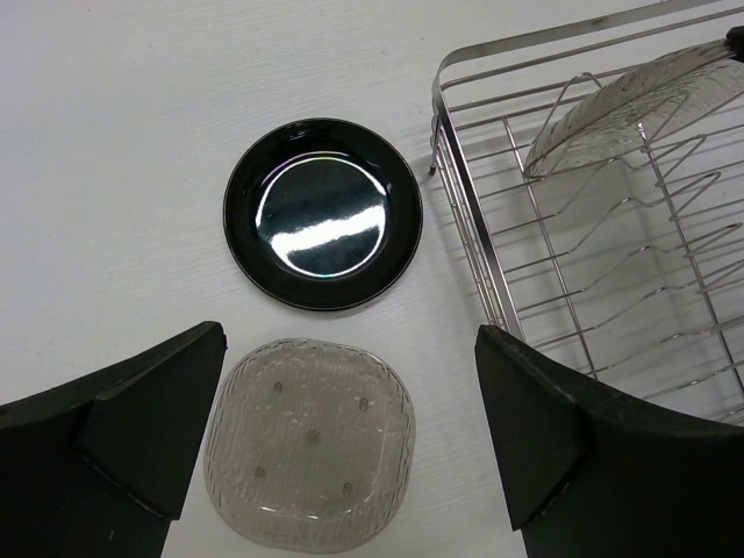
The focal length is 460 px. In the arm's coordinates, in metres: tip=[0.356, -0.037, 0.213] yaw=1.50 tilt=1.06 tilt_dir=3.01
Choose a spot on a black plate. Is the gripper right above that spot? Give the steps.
Black plate: at (323, 198)
Where the gripper would land: (331, 350)
Gap right in the image ≈ -0.007 m
Gap up in the image ≈ 0.118 m
Image right, in the arm's axes = (cos(yaw), sin(yaw)) = (cos(1.50), sin(1.50)) = (0.071, 0.997)
Image up, in the arm's axes = (-sin(yaw), cos(yaw)) = (-0.997, 0.071)
Move = gap right · image right + gap up · image up = -0.007 · (0.071, 0.997) + 0.118 · (-0.997, 0.071) = (-0.118, 0.001) m
Target = tip + move = (0.356, -0.037) + (-0.118, 0.001) = (0.238, -0.036) m
Length of the move = √((-0.118)² + 0.001²) = 0.118 m
Lined up (within 0.02 m)? 0.118 ≥ 0.02, so no
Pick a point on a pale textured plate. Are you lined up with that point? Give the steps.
Pale textured plate: at (670, 92)
Where the gripper would land: (331, 350)
Gap right in the image ≈ 0.192 m
Gap up in the image ≈ 0.145 m
Image right, in the arm's axes = (cos(yaw), sin(yaw)) = (cos(1.50), sin(1.50)) = (0.071, 0.997)
Image up, in the arm's axes = (-sin(yaw), cos(yaw)) = (-0.997, 0.071)
Move = gap right · image right + gap up · image up = 0.192 · (0.071, 0.997) + 0.145 · (-0.997, 0.071) = (-0.131, 0.202) m
Target = tip + move = (0.356, -0.037) + (-0.131, 0.202) = (0.225, 0.165) m
Length of the move = √((-0.131)² + 0.202²) = 0.241 m
Lined up (within 0.02 m)? 0.241 ≥ 0.02, so no
